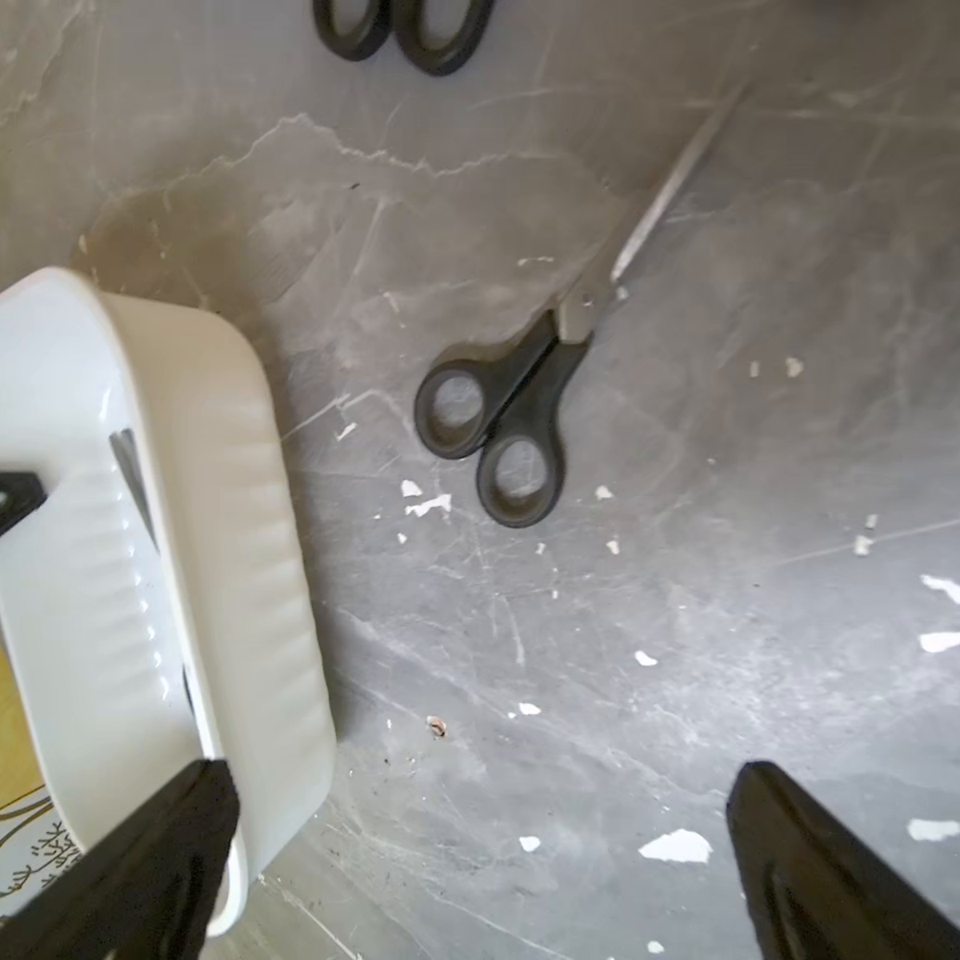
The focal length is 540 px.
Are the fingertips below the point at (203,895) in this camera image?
no
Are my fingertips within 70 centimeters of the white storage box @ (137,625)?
yes
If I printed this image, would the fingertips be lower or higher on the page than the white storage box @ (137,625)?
lower
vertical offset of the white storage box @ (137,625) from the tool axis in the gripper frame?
down by 13.0 centimeters
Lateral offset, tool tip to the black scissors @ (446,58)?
left by 0.8 centimeters
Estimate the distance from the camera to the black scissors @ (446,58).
about 17.5 centimeters
